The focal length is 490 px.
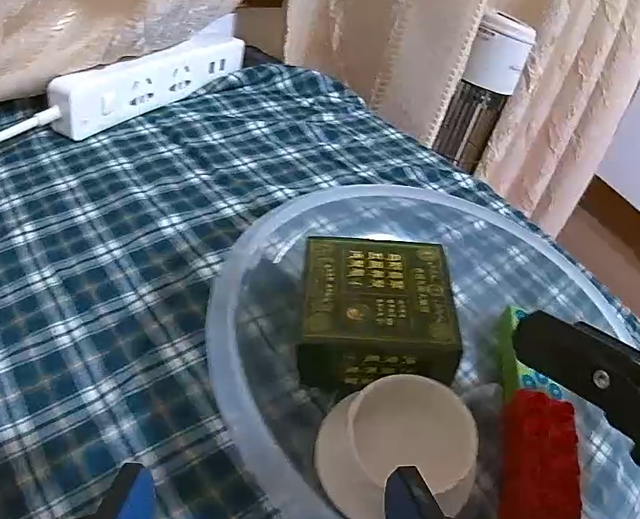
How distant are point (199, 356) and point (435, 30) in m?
0.439

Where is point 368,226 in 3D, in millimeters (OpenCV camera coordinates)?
(26, -18, 265)

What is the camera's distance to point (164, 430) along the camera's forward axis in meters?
0.167

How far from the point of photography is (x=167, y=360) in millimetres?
190

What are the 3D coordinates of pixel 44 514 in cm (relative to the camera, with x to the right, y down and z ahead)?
(-9.5, 8.5, 13.0)

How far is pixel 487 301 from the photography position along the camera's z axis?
0.270 m

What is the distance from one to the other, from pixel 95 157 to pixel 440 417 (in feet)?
0.868

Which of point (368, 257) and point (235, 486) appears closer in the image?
point (235, 486)

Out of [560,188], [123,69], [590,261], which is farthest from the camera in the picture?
[590,261]

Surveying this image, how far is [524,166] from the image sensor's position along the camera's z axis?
1.148 m

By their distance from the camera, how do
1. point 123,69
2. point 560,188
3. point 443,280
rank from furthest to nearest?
point 560,188 > point 123,69 > point 443,280

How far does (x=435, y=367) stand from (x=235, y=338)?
0.254 feet

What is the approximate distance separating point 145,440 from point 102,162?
20.1 centimetres

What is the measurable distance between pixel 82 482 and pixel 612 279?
82.47 inches

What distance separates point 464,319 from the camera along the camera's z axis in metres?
0.253

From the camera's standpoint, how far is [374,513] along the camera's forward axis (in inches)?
5.89

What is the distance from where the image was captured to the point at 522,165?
1148 millimetres

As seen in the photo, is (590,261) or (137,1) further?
(590,261)

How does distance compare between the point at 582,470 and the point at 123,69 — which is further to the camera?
the point at 123,69

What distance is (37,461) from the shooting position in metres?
0.143

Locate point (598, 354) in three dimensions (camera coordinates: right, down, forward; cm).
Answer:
(8.4, 2.4, 12.6)

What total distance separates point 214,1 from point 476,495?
0.359 m

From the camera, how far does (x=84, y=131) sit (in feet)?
1.009
